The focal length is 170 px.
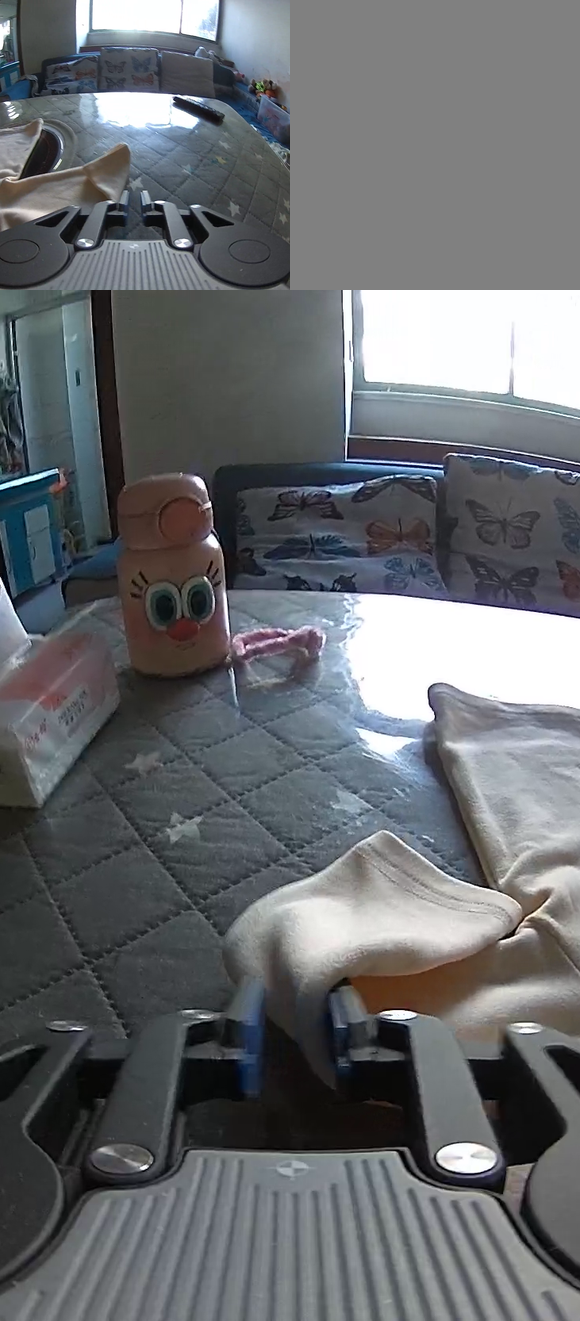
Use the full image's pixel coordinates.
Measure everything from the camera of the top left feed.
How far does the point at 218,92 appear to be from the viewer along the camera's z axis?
1710 mm

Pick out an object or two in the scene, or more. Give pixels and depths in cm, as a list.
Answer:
- round inset hotplate (44, 151): 26.2 cm
- remote (198, 108): 44.7 cm

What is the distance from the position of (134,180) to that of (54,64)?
1.900 meters

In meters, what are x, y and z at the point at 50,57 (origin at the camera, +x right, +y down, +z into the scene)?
(-1.111, -1.087, 1.575)

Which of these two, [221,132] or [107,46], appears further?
[107,46]

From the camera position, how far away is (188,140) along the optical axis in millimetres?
324

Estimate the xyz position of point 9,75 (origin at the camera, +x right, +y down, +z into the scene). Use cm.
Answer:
(-264.7, -147.0, 227.0)

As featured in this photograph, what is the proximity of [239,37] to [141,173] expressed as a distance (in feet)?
8.092

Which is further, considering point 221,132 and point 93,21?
point 93,21

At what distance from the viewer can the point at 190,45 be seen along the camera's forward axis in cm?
217.9

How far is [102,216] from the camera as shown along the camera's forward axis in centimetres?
7.5

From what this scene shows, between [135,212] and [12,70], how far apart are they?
149.21 inches

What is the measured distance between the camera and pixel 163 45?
7.116ft

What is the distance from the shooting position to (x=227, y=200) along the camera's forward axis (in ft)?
0.678

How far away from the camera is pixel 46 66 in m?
1.480

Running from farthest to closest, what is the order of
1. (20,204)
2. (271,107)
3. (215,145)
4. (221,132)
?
1. (271,107)
2. (221,132)
3. (215,145)
4. (20,204)

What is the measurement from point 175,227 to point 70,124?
34.1 cm

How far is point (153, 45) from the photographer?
215.6 cm
